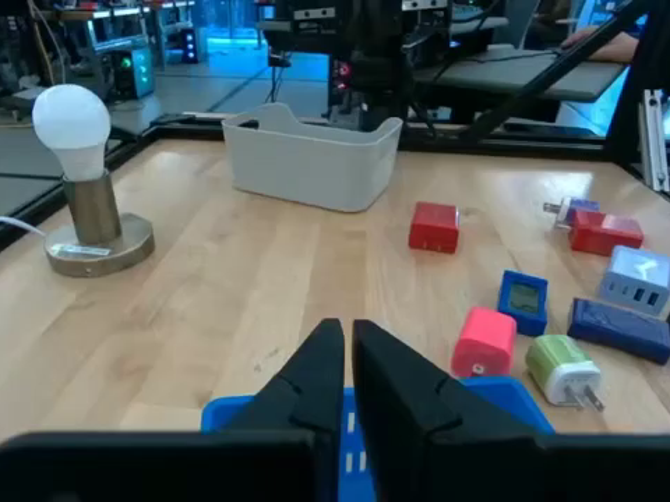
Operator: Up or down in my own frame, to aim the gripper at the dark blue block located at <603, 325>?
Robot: Down
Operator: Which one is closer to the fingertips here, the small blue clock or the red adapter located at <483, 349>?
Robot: The red adapter
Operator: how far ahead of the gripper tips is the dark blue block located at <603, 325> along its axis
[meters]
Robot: Roughly 0.192 m
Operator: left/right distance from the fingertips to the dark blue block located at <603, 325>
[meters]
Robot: 0.207 m right
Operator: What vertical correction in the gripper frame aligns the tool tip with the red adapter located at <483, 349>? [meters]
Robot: 0.098 m down
